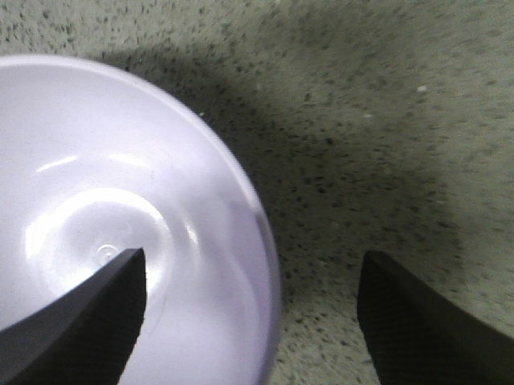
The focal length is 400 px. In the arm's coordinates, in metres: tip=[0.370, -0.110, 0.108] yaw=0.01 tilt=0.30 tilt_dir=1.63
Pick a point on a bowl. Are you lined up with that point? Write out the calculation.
Bowl: pixel (113, 168)
Where the gripper would land: (256, 279)
Offset right in the image ≈ -0.056 m
Offset up in the image ≈ 0.031 m
Image right, in the arm's axes = (cos(yaw), sin(yaw)) = (cos(0.01), sin(0.01)) = (1.000, 0.010)
Image up, in the arm's axes = (-sin(yaw), cos(yaw)) = (-0.010, 1.000)
Move = offset right · image right + offset up · image up = -0.056 · (1.000, 0.010) + 0.031 · (-0.010, 1.000) = (-0.056, 0.030) m
Target = tip + move = (0.370, -0.110) + (-0.056, 0.030) = (0.314, -0.080) m
Distance to move = √((-0.056)² + 0.030²) = 0.064 m
Lined up (within 0.02 m)? 0.064 ≥ 0.02, so no
